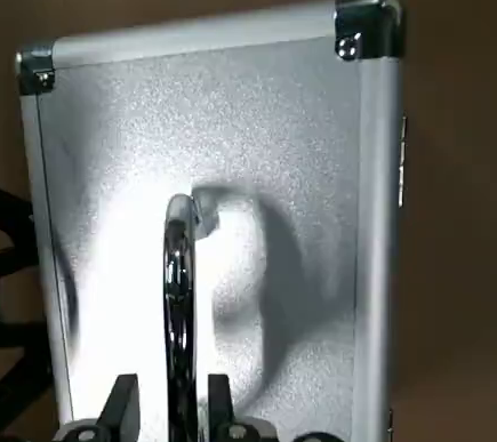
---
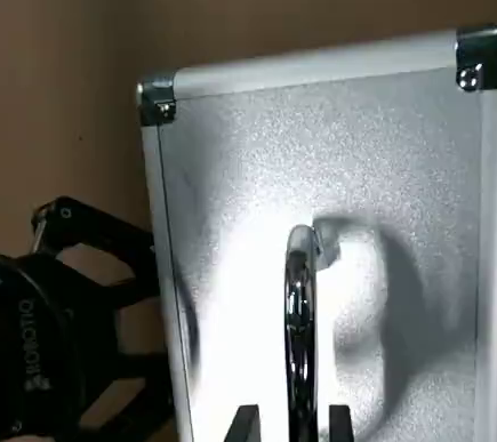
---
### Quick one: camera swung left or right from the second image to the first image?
right

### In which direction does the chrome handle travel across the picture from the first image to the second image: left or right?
right

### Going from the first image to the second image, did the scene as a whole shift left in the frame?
no

